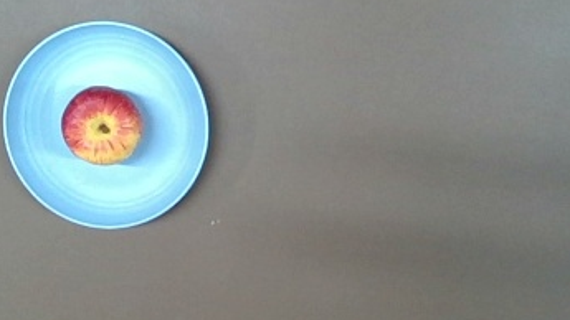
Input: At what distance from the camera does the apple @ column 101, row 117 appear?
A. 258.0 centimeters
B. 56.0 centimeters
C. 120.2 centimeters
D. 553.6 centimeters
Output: B. 56.0 centimeters
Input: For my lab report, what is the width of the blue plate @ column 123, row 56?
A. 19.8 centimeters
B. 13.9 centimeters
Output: A. 19.8 centimeters
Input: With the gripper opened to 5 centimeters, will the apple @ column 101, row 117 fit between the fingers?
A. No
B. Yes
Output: A. No
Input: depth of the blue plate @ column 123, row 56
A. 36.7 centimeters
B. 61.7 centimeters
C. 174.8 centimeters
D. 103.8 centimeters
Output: B. 61.7 centimeters
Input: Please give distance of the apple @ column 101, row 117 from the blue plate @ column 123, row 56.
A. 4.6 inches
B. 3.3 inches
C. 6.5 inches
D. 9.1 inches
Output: B. 3.3 inches
